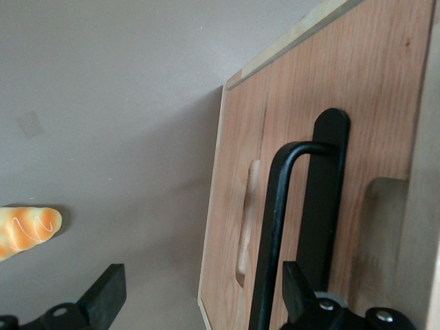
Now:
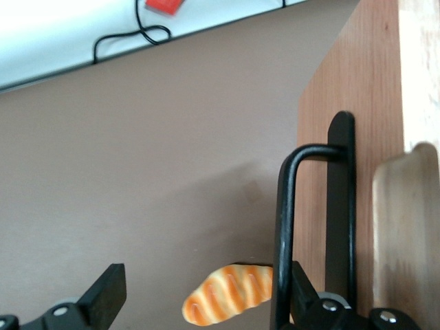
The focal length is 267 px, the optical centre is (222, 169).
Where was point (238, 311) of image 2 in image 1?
[0, 257]
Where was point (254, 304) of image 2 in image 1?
[19, 248]
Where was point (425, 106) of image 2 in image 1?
out of view
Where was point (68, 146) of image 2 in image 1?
out of view
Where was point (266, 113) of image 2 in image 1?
[48, 23]
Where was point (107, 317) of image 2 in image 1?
on the gripper
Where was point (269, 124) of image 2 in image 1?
[53, 39]
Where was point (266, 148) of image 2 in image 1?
[49, 70]
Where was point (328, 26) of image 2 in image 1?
out of view
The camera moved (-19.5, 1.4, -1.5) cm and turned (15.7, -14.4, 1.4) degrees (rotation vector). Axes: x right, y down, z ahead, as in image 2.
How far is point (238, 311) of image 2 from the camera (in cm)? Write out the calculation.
In image 1: (0, 257)
Lens distortion: small
With the camera's turn undone = (0, 257) rotated by (-15.7, 14.4, -1.4) degrees = (79, 330)
Disparity in x = 79 − 238 = -159 px
Pixels from centre = 79 − 222 = -143 px
Depth = (focal length × move right − pixels from centre × move ahead) / disparity = (267 × (-19.5) − (-143) × (-1.5)) / (-159) = (-5206.5 − 214.5) / (-159) = -5421 / (-159) = 34.1 cm
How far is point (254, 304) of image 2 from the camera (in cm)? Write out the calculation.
In image 1: (19, 248)
Lens distortion: small
With the camera's turn undone = (19, 248) rotated by (-15.7, 14.4, -1.4) degrees = (96, 322)
Disparity in x = 96 − 254 = -158 px
Pixels from centre = 96 − 222 = -126 px
Depth = (focal length × move right − pixels from centre × move ahead) / disparity = (267 × (-19.5) − (-126) × (-1.5)) / (-158) = (-5206.5 − 189) / (-158) = -5395.5 / (-158) = 34.1 cm
